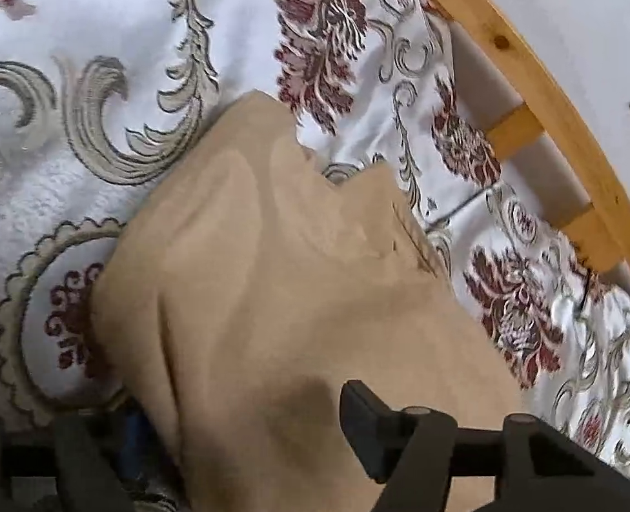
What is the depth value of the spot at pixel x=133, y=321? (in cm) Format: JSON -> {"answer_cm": 14.2}
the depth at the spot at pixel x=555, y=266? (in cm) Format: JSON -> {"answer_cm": 60.8}
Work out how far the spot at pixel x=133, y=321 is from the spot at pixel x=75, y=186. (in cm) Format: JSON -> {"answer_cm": 5.8}
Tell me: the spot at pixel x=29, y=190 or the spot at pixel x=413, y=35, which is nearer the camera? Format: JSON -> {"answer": "spot at pixel x=29, y=190"}
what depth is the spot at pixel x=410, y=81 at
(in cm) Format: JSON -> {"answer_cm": 48.9}
